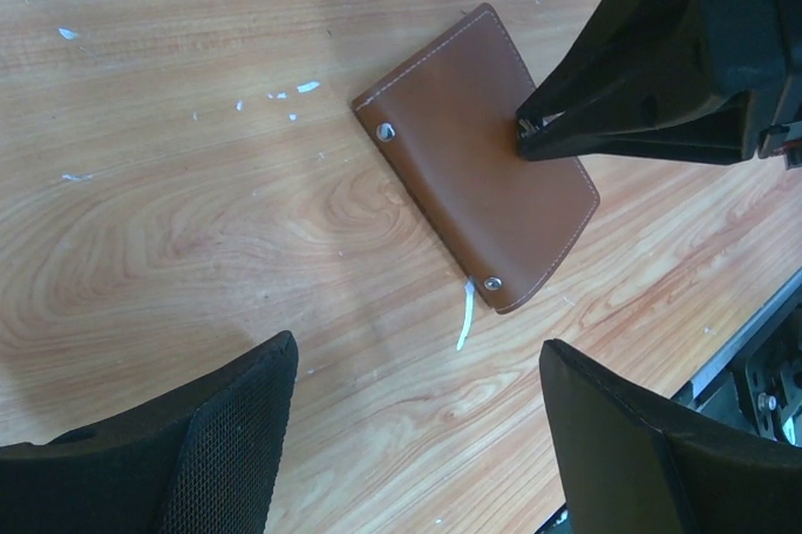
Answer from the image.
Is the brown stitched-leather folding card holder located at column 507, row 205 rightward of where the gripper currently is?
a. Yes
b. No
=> a. Yes
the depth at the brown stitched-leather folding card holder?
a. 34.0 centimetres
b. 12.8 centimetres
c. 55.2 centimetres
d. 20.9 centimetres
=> d. 20.9 centimetres
